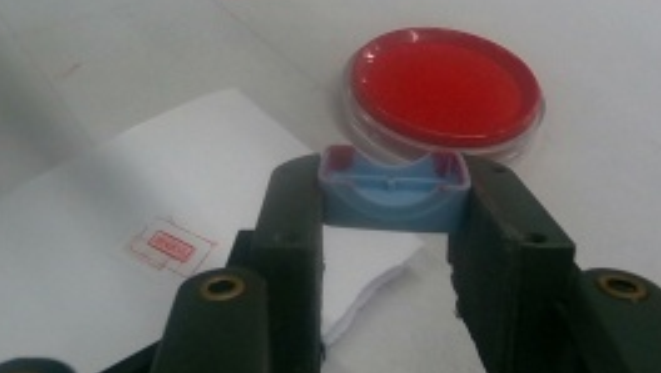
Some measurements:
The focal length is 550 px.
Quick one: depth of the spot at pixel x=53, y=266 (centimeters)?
15.8 cm, roughly.
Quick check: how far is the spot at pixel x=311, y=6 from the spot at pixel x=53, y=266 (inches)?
Just about 7.1 in.
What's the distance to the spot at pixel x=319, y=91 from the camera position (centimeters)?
It's roughly 23.0 cm from the lens.
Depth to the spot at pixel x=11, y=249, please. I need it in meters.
Roughly 0.162 m.
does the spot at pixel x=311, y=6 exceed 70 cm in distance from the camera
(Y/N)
N.
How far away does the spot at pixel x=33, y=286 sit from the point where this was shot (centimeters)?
That's 15.4 cm.
